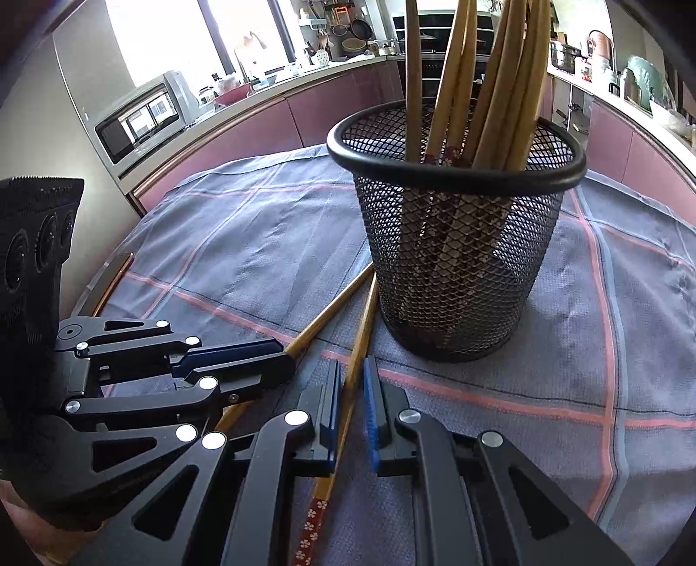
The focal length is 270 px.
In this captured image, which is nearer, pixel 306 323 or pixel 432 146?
pixel 432 146

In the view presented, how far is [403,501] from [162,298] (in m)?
0.246

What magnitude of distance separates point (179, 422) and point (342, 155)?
105 mm

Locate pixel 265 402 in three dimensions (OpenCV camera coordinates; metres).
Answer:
(-0.044, 0.053, 0.130)

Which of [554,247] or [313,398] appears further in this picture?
[554,247]

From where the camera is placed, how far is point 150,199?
0.519 m

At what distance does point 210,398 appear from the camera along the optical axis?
0.289 feet

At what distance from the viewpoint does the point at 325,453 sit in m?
0.069

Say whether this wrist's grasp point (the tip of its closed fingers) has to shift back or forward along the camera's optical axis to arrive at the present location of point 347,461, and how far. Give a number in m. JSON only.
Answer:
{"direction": "back", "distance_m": 0.026}

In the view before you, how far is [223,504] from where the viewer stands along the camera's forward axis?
0.051m

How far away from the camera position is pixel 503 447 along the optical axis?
0.199 ft

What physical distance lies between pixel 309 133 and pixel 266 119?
0.285 metres

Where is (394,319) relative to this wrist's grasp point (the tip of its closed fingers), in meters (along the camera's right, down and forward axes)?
(0.021, -0.028, -0.001)

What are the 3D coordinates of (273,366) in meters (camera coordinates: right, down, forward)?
(-0.037, 0.032, 0.124)

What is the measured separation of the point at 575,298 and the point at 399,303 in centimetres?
11.2

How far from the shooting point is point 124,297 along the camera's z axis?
23.1 centimetres

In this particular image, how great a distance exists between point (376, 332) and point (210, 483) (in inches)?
4.25

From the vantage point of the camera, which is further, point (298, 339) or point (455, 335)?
point (298, 339)

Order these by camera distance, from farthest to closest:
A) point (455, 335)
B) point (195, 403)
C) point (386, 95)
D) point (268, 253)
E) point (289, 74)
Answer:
point (386, 95) → point (289, 74) → point (268, 253) → point (455, 335) → point (195, 403)

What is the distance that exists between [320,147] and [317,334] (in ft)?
0.845

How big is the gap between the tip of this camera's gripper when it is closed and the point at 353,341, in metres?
0.018

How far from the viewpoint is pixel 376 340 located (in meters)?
0.138

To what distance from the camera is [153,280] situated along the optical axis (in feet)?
0.752

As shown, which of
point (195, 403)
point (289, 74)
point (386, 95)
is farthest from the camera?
point (386, 95)

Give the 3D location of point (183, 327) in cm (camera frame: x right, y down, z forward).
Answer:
(-12.7, 2.0, 17.7)

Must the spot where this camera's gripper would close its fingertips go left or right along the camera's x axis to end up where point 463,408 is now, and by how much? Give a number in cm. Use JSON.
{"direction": "right", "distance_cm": 5.0}

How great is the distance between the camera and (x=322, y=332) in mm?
148
